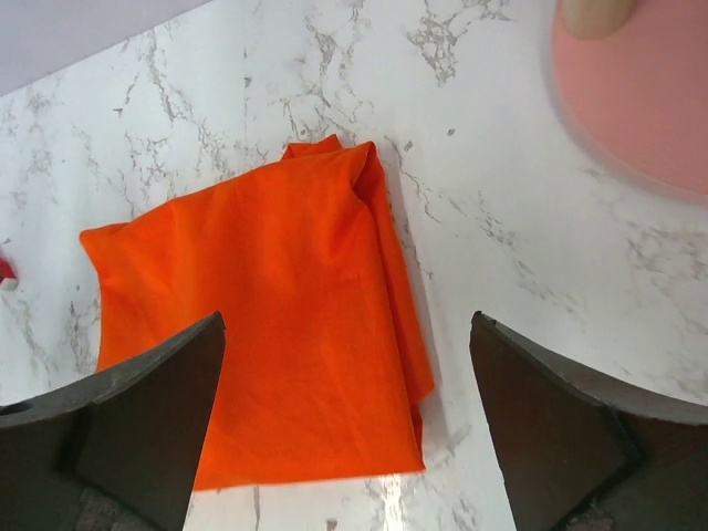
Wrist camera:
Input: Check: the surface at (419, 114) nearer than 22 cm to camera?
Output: no
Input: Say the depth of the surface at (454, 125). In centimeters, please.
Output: 26.3
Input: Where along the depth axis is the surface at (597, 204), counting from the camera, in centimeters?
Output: 22.5
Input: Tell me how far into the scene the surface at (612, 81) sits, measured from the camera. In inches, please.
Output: 8.1
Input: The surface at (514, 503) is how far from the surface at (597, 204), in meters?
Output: 0.172
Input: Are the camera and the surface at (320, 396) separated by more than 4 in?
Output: yes
